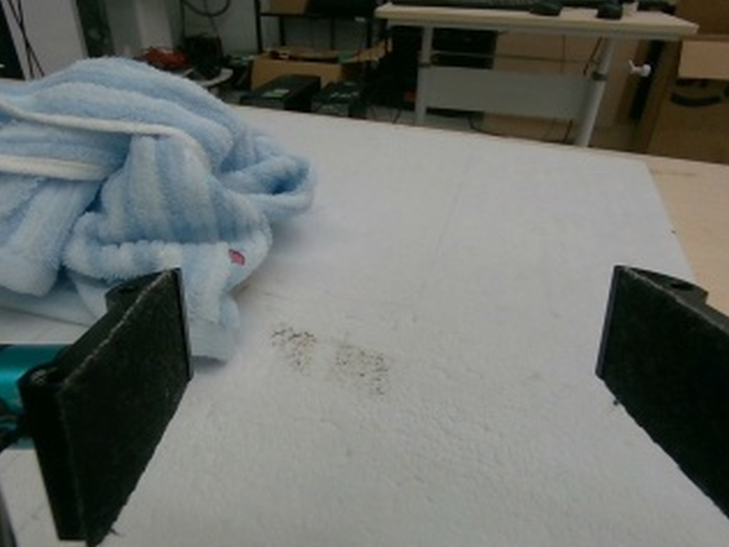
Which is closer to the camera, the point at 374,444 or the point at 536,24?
the point at 374,444

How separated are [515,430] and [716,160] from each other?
7.542 feet

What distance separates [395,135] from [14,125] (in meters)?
0.29

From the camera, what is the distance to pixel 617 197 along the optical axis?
32.5 centimetres

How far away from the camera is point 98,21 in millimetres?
2428

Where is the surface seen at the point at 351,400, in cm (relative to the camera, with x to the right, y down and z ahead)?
(-0.4, 4.3, 17.2)

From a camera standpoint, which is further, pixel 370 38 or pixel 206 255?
pixel 370 38

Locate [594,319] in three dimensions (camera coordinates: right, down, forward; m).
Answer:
(0.096, 0.020, 0.215)

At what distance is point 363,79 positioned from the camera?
2.55 metres

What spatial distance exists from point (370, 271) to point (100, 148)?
0.13 meters

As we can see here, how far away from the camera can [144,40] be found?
2628 millimetres

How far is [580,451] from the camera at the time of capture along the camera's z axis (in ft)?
0.52

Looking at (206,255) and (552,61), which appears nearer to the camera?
(206,255)

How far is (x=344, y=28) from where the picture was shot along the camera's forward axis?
3.02 metres

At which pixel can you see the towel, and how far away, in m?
(70, 195), 0.193 m

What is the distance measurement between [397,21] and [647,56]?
108.2cm

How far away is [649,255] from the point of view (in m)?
0.26

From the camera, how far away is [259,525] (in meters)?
0.13
